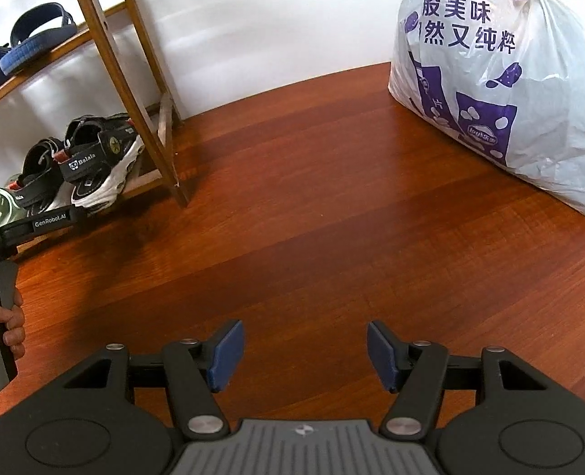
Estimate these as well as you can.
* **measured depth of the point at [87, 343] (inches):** 12
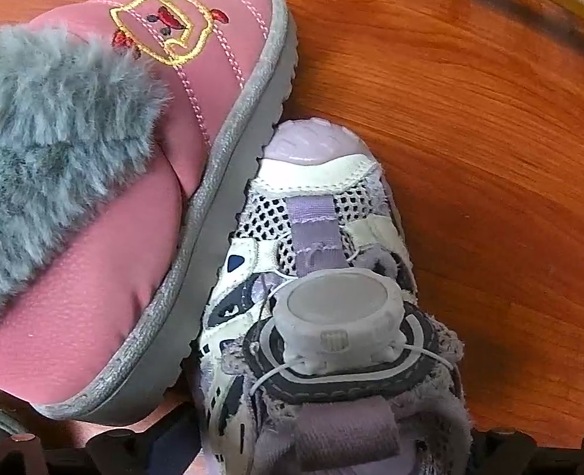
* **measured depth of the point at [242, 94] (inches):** 5
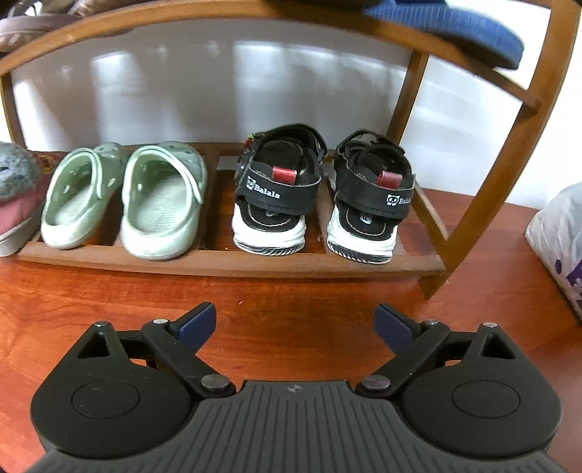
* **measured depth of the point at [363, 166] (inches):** 9
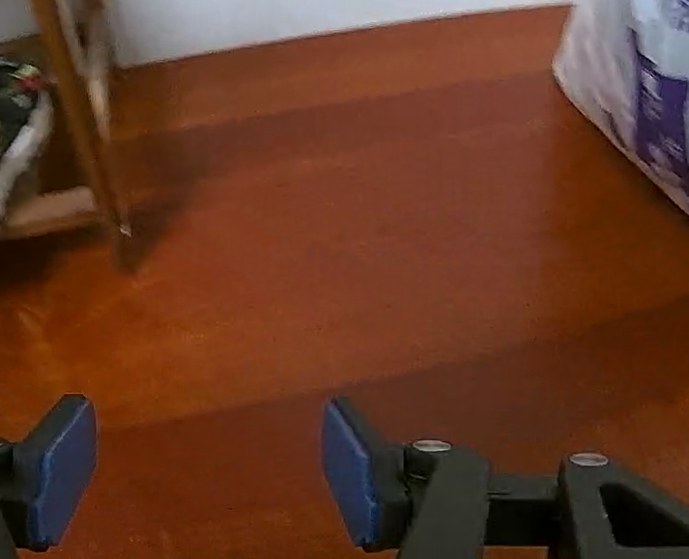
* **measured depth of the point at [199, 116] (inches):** 21
